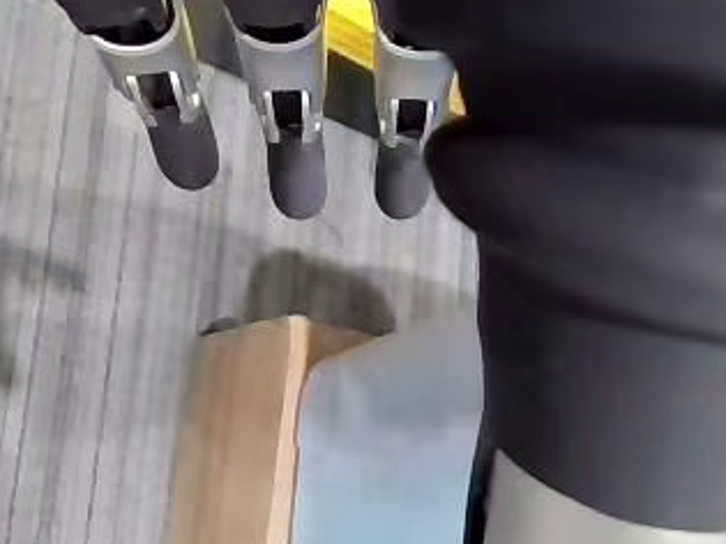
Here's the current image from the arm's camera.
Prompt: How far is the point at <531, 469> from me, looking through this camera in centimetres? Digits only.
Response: 8.4

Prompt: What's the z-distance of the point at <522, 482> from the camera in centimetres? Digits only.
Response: 8.6

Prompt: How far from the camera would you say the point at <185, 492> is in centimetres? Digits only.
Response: 62.9

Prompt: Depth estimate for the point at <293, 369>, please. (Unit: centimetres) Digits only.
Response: 55.8

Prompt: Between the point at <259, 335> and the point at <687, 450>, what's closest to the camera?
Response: point at <687, 450>

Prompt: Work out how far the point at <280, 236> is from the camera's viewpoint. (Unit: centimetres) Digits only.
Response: 72.3

